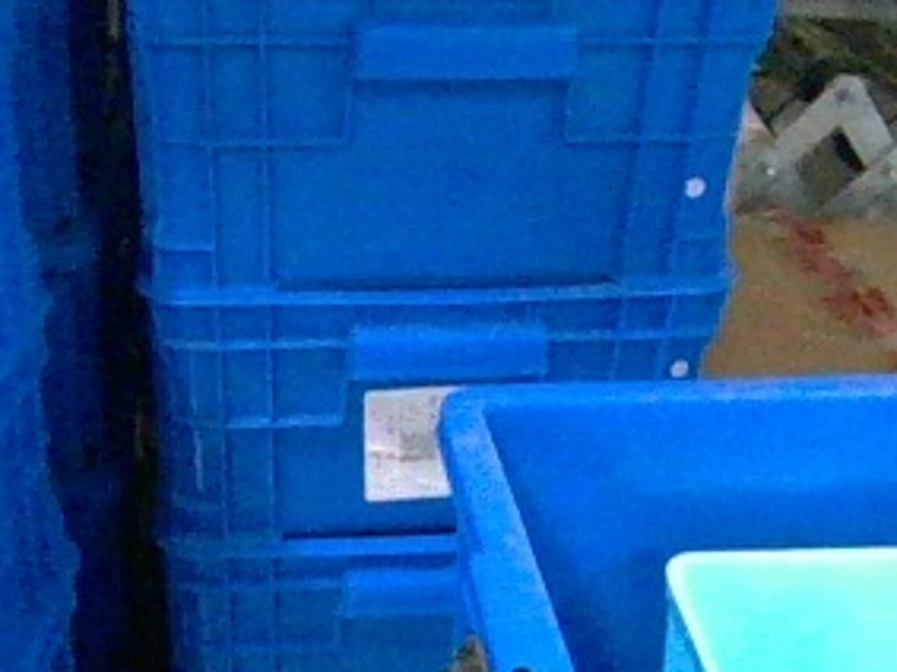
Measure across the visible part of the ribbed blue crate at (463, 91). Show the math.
Actual size ~ 29.4 cm
Edge pixels: (135, 74), (739, 107)
Size in pixels = sqrt((739 - 135)**2 + (107 - 74)**2) = 605 px
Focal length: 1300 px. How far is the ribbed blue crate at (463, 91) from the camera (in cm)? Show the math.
Distance = focal length * actual size / size in pixels = 1300 * 29.4 / 605 = 63.2 cm
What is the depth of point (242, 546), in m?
0.722
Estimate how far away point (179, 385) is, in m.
0.671
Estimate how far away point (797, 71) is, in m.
1.130
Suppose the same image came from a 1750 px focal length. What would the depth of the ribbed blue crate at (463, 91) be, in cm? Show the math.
Distance = focal length * actual size / size in pixels = 1750 * 29.4 / 605 = 85.0 cm
